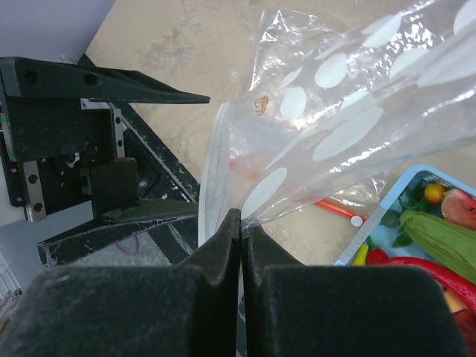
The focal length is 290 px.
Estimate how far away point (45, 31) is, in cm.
60.2
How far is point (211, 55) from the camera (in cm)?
51.7
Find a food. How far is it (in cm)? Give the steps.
Position in the image: (435, 191)
Endpoints: (431, 202), (437, 184)
Apparent size = √((437 - 431)² + (202 - 184)²) = 19 px
Actual size ≈ 2.2 cm
Distance from the camera = focal length · actual size / apparent size = 290 · 2.2 / 19 = 33.6 cm
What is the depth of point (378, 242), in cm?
40.5
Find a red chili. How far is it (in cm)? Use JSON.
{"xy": [443, 275], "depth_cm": 32.7}
